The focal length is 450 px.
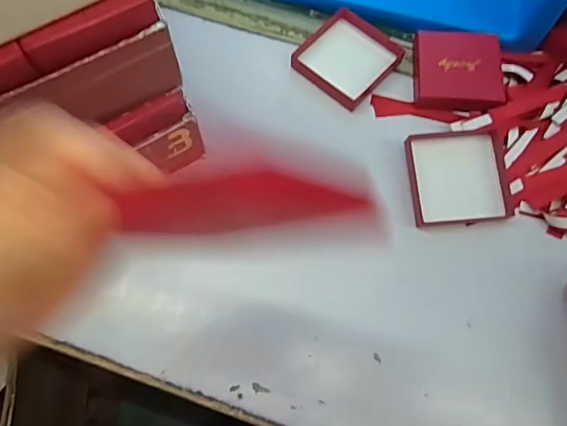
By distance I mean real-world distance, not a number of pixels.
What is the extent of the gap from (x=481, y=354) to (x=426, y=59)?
1.010 feet

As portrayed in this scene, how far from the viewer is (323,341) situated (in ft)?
1.338

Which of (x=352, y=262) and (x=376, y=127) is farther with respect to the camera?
(x=376, y=127)

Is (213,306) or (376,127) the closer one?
(213,306)

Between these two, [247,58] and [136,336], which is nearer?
[136,336]

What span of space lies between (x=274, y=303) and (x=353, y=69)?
0.265 metres

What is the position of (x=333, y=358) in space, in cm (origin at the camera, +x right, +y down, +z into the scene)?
(4.5, 13.0, 40.4)

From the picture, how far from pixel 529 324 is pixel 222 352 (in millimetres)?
281

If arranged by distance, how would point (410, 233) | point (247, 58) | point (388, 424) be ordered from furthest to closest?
point (247, 58)
point (410, 233)
point (388, 424)

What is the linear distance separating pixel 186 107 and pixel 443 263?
285 millimetres

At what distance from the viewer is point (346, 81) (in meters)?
0.488

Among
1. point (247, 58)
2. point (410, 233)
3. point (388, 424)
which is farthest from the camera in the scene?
point (247, 58)

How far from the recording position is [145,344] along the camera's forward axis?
409 millimetres

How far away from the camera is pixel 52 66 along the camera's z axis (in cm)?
30.6

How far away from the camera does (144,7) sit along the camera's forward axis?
12.32 inches

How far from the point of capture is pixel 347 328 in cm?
41.2

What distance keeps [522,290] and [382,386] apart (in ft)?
0.537

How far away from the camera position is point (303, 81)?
19.90 inches

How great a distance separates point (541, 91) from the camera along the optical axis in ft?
1.579

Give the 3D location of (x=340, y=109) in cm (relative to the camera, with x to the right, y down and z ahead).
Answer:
(6.3, -11.4, 49.6)

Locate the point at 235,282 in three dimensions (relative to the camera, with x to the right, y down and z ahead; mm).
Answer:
(-45, 65, 421)

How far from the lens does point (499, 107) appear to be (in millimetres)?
479

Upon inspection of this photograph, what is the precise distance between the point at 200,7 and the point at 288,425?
47.1 cm
